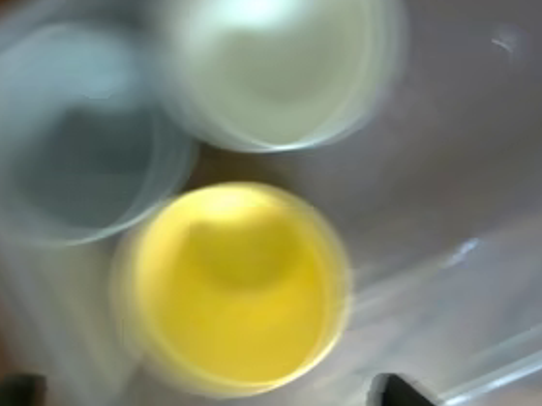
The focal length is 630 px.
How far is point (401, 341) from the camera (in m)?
0.31
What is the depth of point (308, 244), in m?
0.23
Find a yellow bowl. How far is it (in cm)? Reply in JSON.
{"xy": [235, 263], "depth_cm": 25.6}
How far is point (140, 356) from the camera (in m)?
0.32
